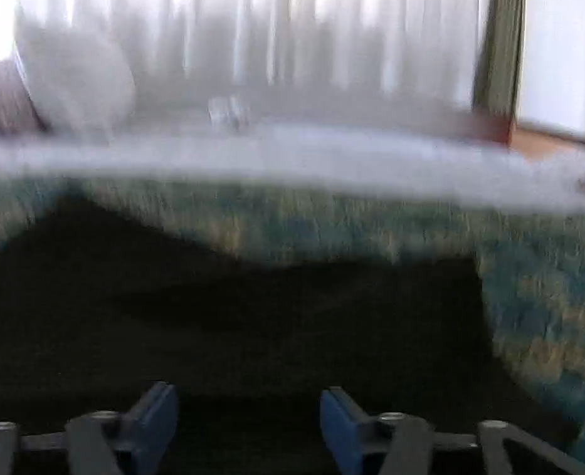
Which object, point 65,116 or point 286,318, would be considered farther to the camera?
point 65,116

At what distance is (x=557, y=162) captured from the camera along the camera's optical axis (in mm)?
1040

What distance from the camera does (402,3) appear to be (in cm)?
164.7

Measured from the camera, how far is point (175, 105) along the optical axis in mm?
1667

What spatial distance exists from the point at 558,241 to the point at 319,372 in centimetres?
49.8

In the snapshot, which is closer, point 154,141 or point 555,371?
point 555,371

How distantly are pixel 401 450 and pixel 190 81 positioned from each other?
173.6cm

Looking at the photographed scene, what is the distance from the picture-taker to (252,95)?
1690 mm

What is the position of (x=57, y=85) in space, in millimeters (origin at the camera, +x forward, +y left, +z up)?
(996, 555, 380)

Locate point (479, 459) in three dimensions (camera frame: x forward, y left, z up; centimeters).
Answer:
(7.5, -3.5, -4.0)

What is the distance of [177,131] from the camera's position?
1159 millimetres

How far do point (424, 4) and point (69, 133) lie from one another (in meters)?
1.40

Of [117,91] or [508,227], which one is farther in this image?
[117,91]

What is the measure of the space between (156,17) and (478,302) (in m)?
1.69

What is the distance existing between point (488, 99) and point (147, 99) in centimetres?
133.3

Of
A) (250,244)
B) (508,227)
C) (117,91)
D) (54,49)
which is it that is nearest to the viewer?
(250,244)

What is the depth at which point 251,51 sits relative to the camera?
64.62 inches

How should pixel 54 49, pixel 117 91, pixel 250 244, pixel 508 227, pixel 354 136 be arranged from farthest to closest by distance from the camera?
pixel 354 136 > pixel 117 91 > pixel 54 49 > pixel 508 227 > pixel 250 244

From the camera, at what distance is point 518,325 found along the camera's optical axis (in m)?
0.31

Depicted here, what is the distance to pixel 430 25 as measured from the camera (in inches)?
66.25

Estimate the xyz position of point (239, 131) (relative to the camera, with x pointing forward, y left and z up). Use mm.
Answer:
(1271, 143, 294)

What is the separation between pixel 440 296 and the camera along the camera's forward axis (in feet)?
0.75

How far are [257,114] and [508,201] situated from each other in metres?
1.15
